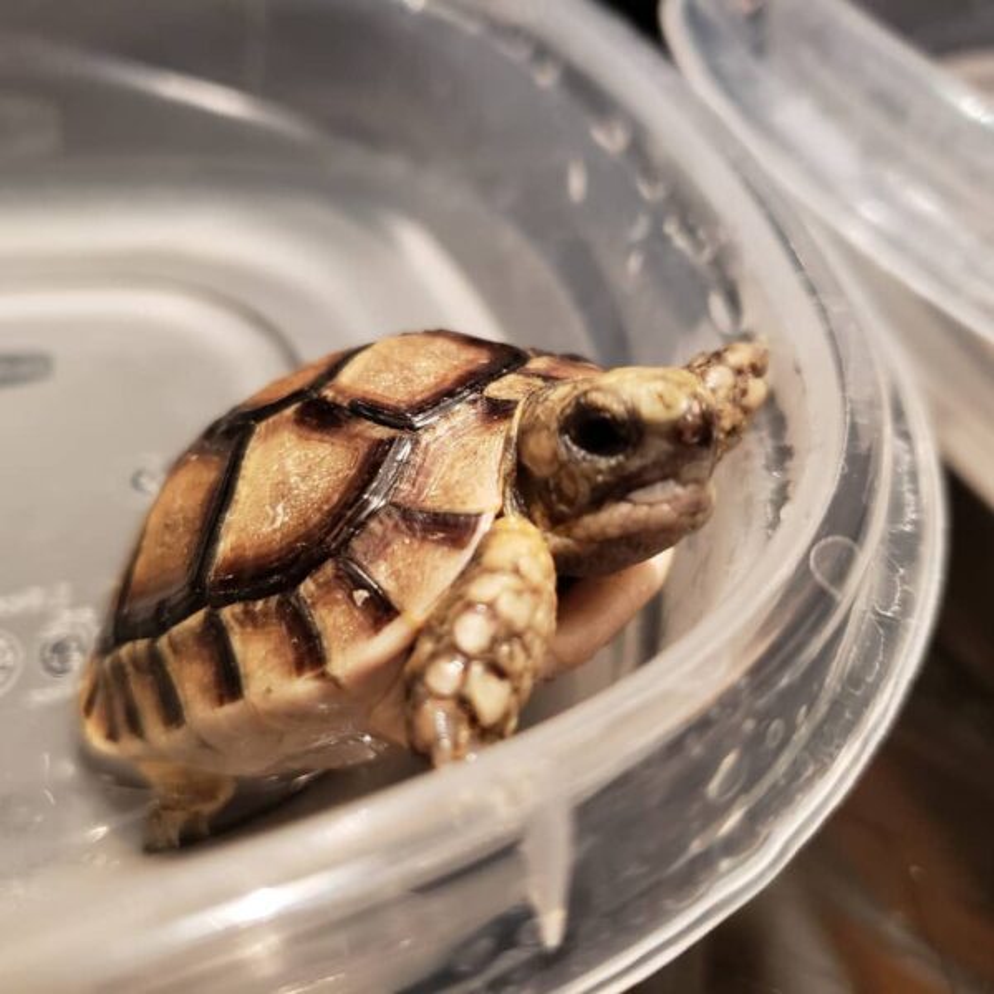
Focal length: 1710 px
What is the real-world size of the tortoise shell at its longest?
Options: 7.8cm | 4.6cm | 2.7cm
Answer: 4.6cm
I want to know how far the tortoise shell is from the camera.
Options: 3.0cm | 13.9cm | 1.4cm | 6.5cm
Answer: 13.9cm
